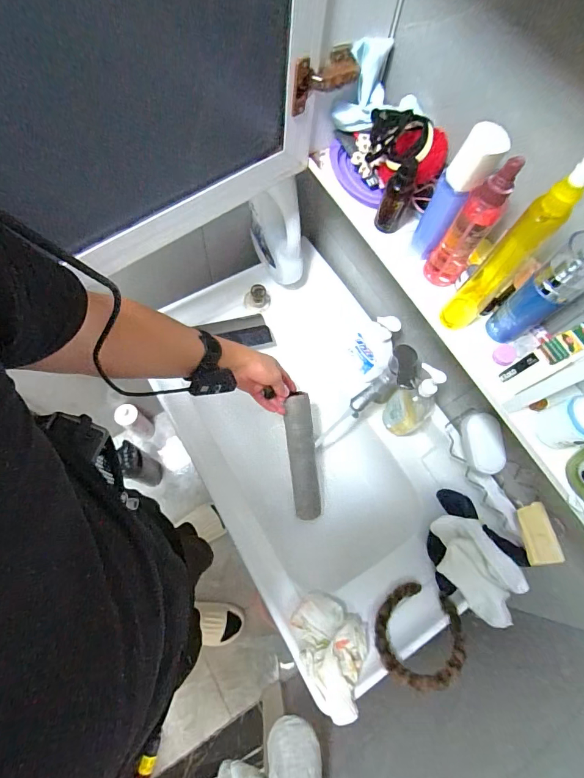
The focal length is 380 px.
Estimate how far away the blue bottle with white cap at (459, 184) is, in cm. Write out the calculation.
Opposite edges: (501, 126), (416, 252)
Physical size ≈ 17.5 cm
Apparent size = √((501 − 416)² + (252 − 126)²) = 152 px
Distance from the camera = focal length × physical size ÷ apparent size = 380 × 17.5 ÷ 152 = 43.8 cm
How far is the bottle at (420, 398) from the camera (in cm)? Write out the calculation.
Opposite edges: (439, 370), (390, 433)
Physical size ≈ 14.9 cm
Apparent size = √((439 − 390)² + (433 − 370)²) = 80 px
Distance from the camera = focal length × physical size ÷ apparent size = 380 × 14.9 ÷ 80 = 70.8 cm
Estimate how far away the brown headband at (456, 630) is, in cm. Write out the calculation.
Opposite edges: (418, 583), (418, 690)
Physical size ≈ 18.1 cm
Apparent size = 690 − 583 = 107 px
Distance from the camera = focal length × physical size ÷ apparent size = 380 × 18.1 ÷ 107 = 64.3 cm
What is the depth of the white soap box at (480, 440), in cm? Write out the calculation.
Opposite edges: (477, 412), (488, 475)
Physical size ≈ 10.7 cm
Apparent size = √((488 − 477)² + (475 − 412)²) = 64 px
Distance from the camera = focal length × physical size ÷ apparent size = 380 × 10.7 ÷ 64 = 63.5 cm
